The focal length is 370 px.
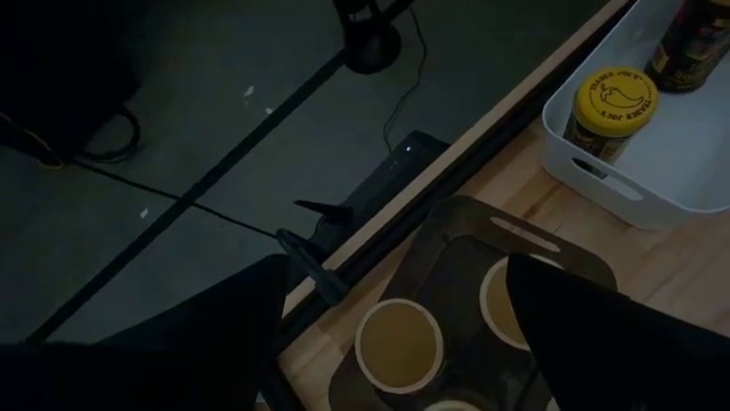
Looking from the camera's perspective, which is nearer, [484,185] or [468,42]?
[484,185]

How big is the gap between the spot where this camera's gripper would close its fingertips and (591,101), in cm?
22.5

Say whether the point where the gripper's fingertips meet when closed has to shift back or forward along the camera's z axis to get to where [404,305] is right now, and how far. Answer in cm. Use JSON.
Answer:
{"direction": "forward", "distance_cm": 13.5}

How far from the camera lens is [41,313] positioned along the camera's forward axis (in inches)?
63.14

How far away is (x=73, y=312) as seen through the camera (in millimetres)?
1560

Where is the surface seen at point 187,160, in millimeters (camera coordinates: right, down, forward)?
(-812, -219, 1657)

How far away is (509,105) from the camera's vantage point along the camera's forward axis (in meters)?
0.378

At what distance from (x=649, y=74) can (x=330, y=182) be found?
1149mm

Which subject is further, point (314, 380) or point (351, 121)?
point (351, 121)

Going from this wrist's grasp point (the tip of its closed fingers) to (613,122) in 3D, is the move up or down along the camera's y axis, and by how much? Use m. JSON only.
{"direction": "up", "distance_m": 0.077}

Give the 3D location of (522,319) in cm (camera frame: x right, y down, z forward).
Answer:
(4.2, 2.9, 9.8)

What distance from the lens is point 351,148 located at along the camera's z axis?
144.1 centimetres

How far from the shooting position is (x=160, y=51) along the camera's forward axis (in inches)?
77.46

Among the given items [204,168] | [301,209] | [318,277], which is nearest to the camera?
[318,277]

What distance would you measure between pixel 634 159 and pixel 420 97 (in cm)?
116.3

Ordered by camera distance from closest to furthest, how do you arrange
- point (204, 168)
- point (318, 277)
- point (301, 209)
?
1. point (318, 277)
2. point (301, 209)
3. point (204, 168)

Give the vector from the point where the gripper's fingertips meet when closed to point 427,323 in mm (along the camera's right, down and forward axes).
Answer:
(28, 54, 127)

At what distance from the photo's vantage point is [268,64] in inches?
67.53

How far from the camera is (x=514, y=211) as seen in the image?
1.167 feet

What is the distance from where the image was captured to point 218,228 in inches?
58.62

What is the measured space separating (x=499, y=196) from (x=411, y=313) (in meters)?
0.178

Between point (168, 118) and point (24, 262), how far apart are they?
37.81 inches

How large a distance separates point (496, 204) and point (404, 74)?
1.248m

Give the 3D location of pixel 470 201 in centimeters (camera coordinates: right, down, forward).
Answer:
(9.4, -0.7, 33.9)

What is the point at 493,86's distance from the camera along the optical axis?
4.475 feet

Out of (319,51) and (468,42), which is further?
(319,51)

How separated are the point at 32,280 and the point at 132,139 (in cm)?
78.9
